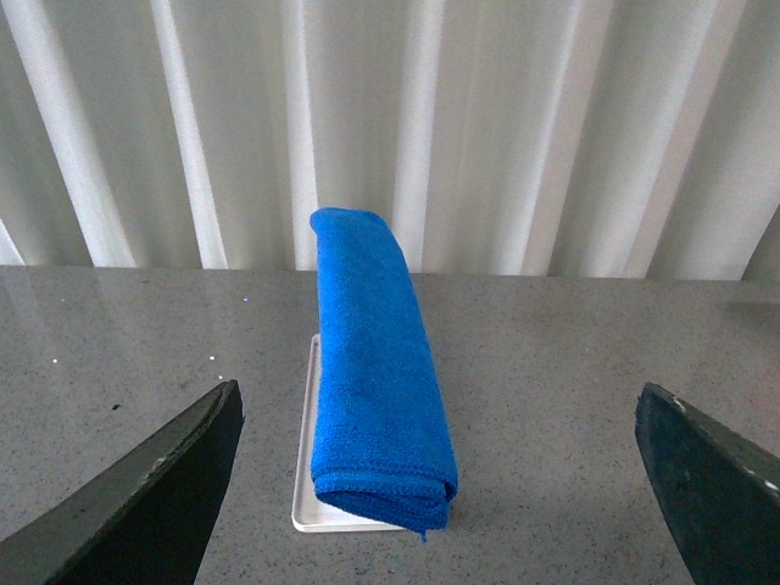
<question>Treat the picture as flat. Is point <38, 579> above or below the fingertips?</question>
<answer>below</answer>
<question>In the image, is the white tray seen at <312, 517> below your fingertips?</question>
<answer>yes</answer>
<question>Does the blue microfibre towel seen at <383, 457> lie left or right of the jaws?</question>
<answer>left</answer>
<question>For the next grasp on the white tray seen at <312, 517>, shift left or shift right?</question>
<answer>left</answer>
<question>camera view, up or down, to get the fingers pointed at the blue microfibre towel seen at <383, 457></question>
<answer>down</answer>
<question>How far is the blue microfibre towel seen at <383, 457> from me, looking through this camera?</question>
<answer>approx. 28.1 cm</answer>
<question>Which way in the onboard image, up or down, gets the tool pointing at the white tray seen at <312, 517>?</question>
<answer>down</answer>
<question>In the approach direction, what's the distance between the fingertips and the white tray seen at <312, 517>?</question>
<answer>approx. 16.4 cm</answer>
